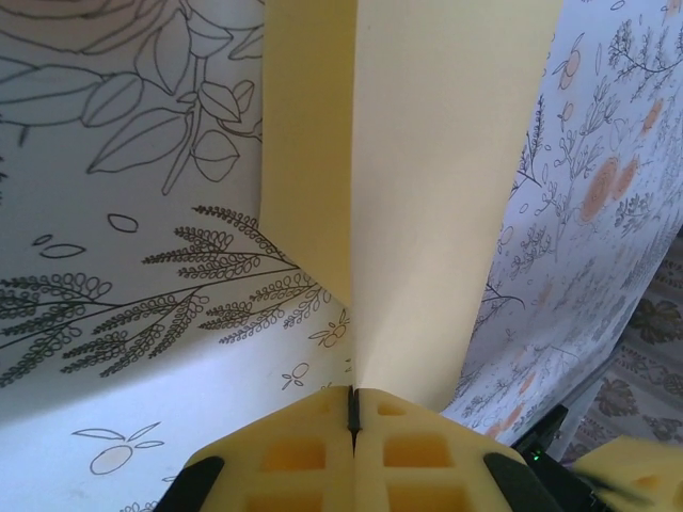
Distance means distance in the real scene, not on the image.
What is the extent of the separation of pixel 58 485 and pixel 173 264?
0.180 feet

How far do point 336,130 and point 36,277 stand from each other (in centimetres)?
5.8

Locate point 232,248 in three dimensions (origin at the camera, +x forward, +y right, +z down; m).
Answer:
(0.091, -0.025, -0.002)

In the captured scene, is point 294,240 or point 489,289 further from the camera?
point 489,289

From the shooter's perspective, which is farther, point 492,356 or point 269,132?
point 492,356

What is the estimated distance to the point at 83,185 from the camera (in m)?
0.067

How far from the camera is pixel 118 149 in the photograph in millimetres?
68

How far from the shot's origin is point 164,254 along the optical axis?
0.081 metres

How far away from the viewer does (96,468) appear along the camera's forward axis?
93mm

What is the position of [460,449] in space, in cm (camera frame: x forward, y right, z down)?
(6.4, 1.8, 3.0)

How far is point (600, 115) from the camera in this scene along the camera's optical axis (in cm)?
19.1

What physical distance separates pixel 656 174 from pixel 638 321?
36.8 cm

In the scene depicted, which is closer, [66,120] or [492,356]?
[66,120]

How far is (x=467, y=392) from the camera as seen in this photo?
0.239 meters

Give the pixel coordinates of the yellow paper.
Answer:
[427,160]

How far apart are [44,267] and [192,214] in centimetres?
2.6

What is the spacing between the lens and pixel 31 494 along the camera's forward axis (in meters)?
0.085

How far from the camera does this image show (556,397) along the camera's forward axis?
1.436 feet
